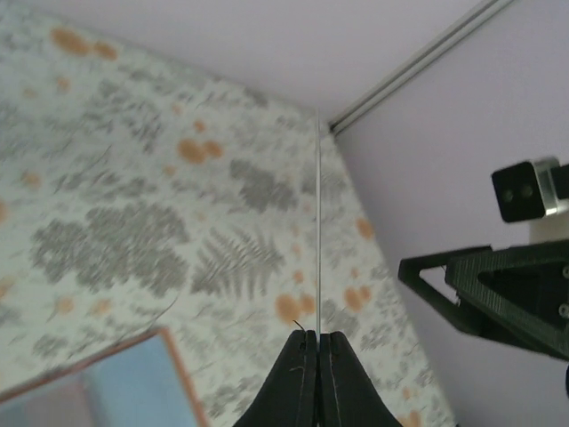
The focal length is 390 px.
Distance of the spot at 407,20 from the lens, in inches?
about 25.5 inches
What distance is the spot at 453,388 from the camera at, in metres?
about 0.708 metres
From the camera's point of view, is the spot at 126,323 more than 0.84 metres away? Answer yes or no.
no
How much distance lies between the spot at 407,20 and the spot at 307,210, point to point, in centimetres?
about 37.4 centimetres
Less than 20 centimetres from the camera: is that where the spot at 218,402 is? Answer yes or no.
no
